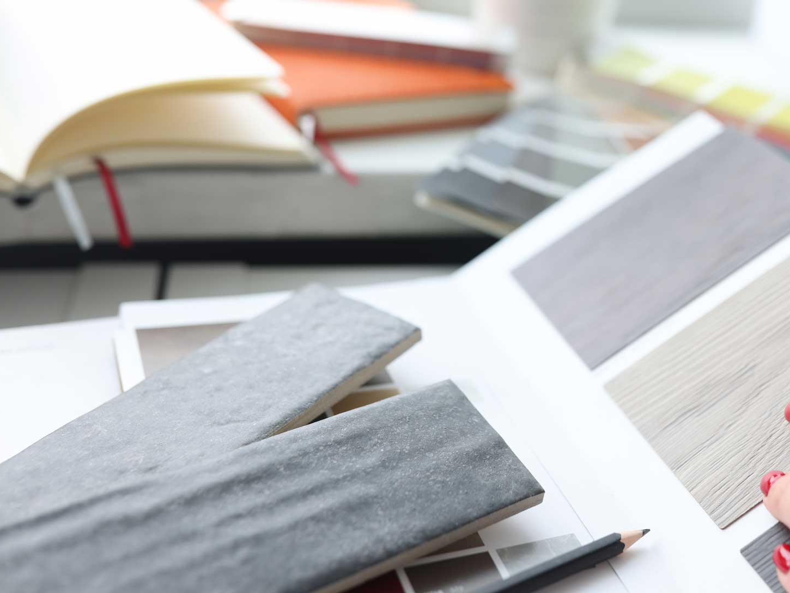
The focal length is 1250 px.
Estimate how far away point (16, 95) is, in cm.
52.5
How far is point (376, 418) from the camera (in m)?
0.425
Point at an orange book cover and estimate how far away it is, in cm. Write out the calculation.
Position in the image: (366, 78)
Endpoints: (284, 76), (508, 83)
Size in the image = √((508 - 284)² + (83 - 76)²) = 224 px
Real size ≈ 11.5 cm
Distance from the camera = focal length × real size / size in the image = 1250 × 11.5 / 224 = 64.2 cm
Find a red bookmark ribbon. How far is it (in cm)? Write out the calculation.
Position in the image: (114, 203)
Endpoints: (99, 158), (128, 247)
Size in the image = √((128 - 99)² + (247 - 158)²) = 94 px
Real size ≈ 4.2 cm
Distance from the camera = focal length × real size / size in the image = 1250 × 4.2 / 94 = 55.9 cm
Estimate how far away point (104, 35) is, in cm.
55.8
